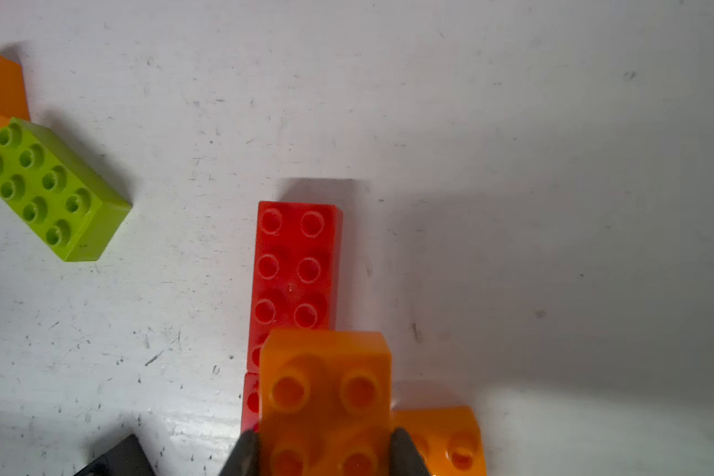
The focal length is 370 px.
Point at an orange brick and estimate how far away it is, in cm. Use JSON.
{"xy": [325, 369], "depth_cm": 9.0}
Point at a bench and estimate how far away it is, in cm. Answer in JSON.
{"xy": [599, 196], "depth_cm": 14.2}
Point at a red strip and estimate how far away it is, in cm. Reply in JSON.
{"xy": [296, 264], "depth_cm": 14.5}
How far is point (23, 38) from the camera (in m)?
0.197
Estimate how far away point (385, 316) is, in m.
0.156
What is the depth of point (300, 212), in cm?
14.5
